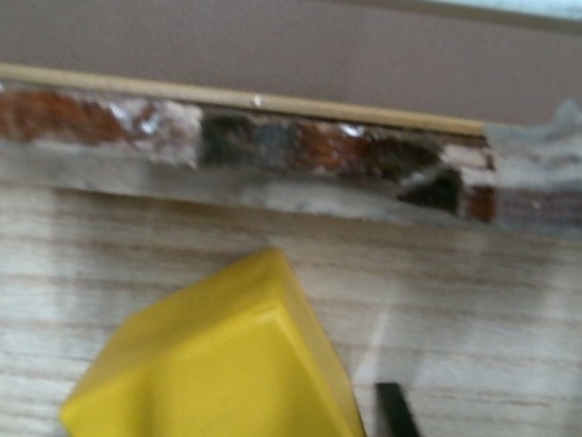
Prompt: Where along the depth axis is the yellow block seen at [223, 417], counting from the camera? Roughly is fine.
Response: 103mm.

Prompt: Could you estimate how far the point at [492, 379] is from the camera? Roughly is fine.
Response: 152mm.

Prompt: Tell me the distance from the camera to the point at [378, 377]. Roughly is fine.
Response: 151mm.

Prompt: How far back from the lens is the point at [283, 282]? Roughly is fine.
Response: 119mm.

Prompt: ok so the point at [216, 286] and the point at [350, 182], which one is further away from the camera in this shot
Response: The point at [216, 286].

